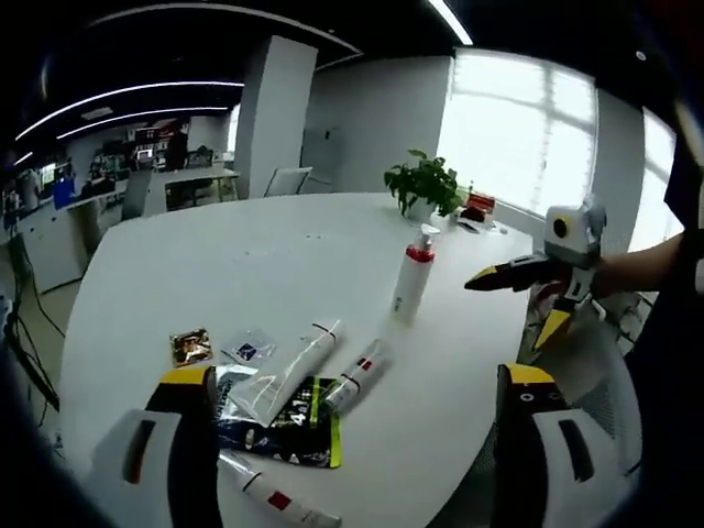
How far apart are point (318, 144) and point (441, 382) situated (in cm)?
387.6

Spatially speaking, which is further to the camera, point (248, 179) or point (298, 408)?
point (248, 179)

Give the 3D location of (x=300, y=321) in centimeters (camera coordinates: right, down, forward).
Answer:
(-9.2, 9.5, 36.1)

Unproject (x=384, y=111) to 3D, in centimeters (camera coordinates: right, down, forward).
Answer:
(35.6, -199.5, 258.6)

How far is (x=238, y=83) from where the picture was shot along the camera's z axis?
3359mm

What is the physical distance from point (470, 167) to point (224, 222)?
242.7 cm

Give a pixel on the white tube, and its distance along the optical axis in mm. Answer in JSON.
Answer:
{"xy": [288, 373], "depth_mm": 244}

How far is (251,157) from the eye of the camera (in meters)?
2.38

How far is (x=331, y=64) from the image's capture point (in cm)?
276.9

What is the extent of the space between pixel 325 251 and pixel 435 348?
0.38 metres

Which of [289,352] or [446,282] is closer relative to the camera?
[289,352]

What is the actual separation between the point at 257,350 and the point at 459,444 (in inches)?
11.48

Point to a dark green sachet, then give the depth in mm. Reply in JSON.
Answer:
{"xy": [288, 424], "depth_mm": 199}

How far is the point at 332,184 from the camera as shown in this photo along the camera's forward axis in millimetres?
3453

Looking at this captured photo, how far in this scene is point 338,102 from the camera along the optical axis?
3.00 meters

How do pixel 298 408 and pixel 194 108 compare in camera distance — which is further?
pixel 194 108

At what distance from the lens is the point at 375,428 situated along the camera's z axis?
21.4 cm

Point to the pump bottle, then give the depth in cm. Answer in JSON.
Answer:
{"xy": [408, 275], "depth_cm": 36.0}

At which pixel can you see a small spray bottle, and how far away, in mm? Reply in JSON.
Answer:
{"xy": [358, 375], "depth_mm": 250}

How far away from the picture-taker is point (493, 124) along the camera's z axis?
6.052ft

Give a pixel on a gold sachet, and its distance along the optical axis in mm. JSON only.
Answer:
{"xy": [190, 345], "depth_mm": 257}

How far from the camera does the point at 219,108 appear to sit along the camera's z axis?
4.44m

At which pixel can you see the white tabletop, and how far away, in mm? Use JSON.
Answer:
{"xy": [264, 252], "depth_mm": 555}
